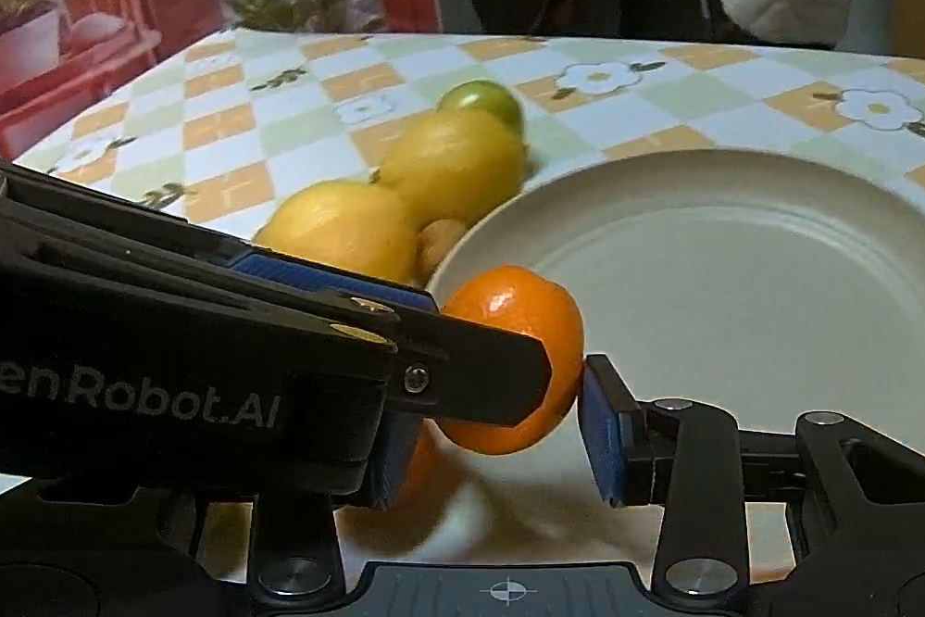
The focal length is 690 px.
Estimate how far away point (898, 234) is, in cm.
23.2
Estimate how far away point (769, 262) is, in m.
0.255
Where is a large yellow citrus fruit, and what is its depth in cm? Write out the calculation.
Location: (358, 227)
Endpoints: (278, 208), (417, 241)
Span in the image = √((417 − 278)² + (241 − 208)²) = 143 px
Physical span ≈ 5.6 cm
Distance = focal length × physical span / span in the image = 690 × 5.6 / 143 = 27.0 cm
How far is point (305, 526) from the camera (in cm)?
6.9
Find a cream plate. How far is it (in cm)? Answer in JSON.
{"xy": [770, 290], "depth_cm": 24.3}
